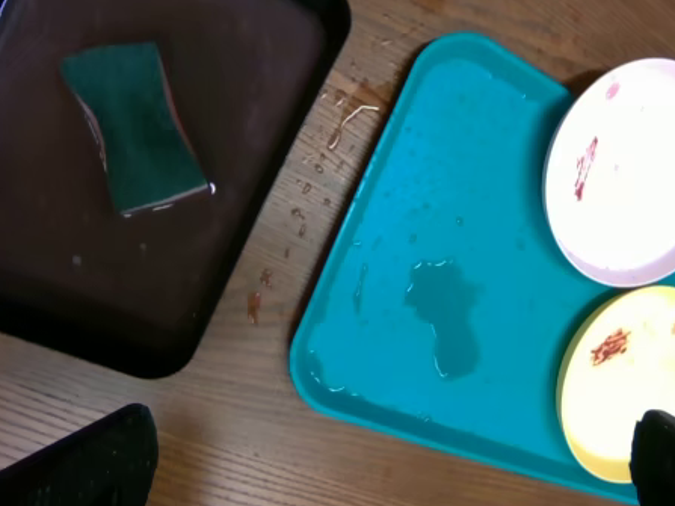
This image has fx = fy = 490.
1. So how far away from us is the green sponge at pixel (x=133, y=129) in this picture?
(A) 302 millimeters
(B) 543 millimeters
(A)
2. Given 280 millimeters, is the white plate at pixel (x=639, y=169) nearer the camera than that?
(A) No
(B) Yes
(A)
3. Tell me how far into the scene the yellow-green plate at pixel (x=639, y=381) sits, measured from the camera.
(A) 1451 millimeters
(B) 792 millimeters
(C) 433 millimeters
(D) 236 millimeters
(C)
4. Now find how far the dark maroon-black tray at pixel (x=0, y=272) is from the yellow-green plate at pixel (x=639, y=381).
(A) 514 millimeters
(B) 1030 millimeters
(A)
